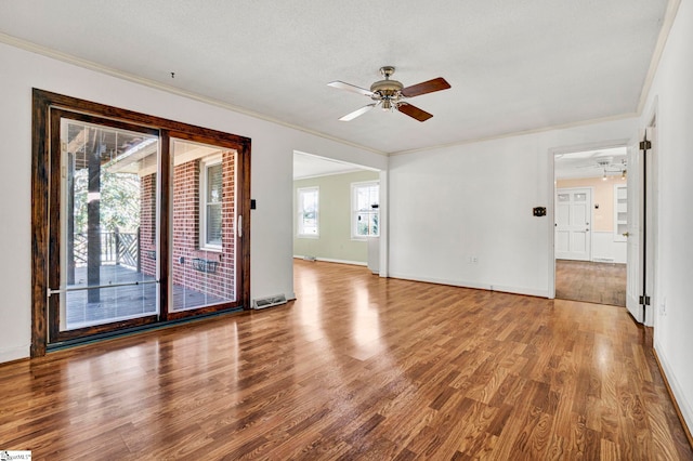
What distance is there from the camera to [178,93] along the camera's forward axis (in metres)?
3.56

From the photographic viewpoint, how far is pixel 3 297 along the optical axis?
2.57m

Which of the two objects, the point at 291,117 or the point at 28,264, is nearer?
the point at 28,264

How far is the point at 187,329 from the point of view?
3.48 m

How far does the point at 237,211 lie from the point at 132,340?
178cm

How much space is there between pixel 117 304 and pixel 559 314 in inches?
195

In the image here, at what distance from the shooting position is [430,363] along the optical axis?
2600mm

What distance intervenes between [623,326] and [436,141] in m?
3.58

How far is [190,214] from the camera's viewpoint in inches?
152

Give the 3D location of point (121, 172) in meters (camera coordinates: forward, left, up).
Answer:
(3.31, 2.25, 0.58)

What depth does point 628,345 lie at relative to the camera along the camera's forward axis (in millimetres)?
2990

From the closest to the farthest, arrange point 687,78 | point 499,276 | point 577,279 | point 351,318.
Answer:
1. point 687,78
2. point 351,318
3. point 499,276
4. point 577,279

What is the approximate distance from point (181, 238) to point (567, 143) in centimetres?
527

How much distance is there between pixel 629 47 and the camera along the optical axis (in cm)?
263

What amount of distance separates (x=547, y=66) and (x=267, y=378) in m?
3.52

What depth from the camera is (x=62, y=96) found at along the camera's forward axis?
2.84 meters

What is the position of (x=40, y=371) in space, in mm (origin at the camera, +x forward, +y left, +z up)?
(2430, 2247, -1038)

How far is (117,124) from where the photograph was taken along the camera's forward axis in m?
3.20

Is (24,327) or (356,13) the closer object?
(356,13)

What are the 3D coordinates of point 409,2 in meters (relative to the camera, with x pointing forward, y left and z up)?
(2.12, -0.41, 1.46)

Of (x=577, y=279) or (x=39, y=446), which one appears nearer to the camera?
(x=39, y=446)

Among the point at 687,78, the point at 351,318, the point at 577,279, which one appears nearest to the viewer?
the point at 687,78

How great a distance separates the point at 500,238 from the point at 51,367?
5539 mm
